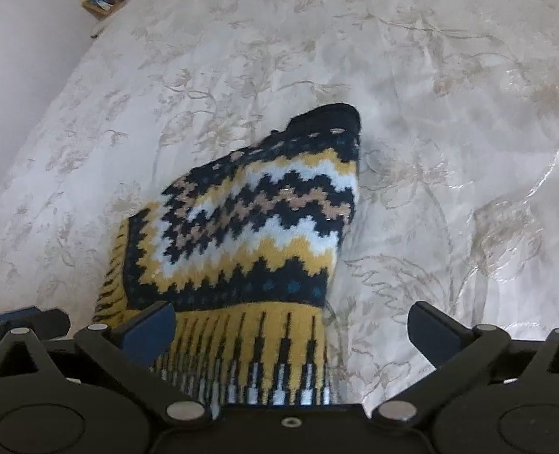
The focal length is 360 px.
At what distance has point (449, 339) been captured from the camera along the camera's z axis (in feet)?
0.304

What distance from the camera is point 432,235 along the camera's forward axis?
20.4 centimetres

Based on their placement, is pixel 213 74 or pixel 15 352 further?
pixel 213 74

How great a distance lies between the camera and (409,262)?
0.201 m

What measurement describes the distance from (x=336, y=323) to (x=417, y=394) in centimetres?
15.0

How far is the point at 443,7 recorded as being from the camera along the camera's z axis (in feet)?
0.992

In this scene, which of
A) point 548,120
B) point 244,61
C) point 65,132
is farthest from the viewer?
point 65,132

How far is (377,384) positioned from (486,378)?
123 millimetres

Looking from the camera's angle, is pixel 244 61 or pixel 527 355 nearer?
pixel 527 355

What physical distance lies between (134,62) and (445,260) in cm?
64.0

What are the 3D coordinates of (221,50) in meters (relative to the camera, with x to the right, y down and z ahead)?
(-0.082, -0.245, 0.450)

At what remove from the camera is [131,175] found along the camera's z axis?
39.2 cm

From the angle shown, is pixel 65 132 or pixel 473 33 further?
pixel 65 132

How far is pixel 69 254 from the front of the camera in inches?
14.98

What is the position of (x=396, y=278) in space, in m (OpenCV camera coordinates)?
(0.068, 0.030, 0.201)

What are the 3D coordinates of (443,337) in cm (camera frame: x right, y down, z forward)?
(5.0, 3.4, 9.7)

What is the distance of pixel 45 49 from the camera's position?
122.7 cm

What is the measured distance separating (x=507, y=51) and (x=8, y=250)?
2.389 feet

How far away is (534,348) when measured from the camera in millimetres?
71

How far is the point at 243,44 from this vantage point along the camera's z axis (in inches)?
16.99

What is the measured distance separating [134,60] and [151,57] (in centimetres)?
6.9

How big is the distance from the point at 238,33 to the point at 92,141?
0.911 feet

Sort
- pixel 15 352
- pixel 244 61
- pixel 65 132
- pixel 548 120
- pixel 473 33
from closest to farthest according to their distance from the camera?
pixel 15 352
pixel 548 120
pixel 473 33
pixel 244 61
pixel 65 132
